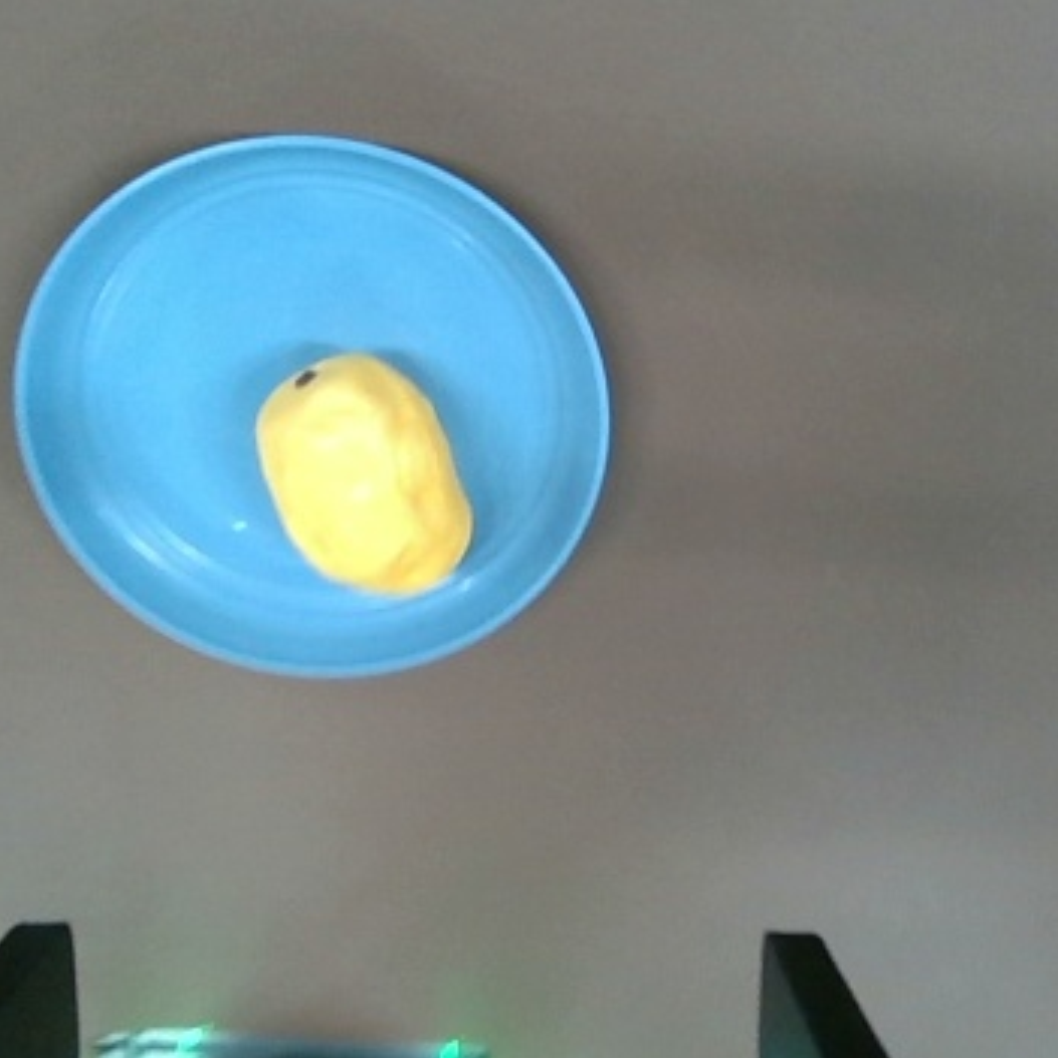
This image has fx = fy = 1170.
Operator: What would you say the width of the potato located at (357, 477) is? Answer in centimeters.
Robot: 6.1
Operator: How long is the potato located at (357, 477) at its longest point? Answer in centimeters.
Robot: 8.6
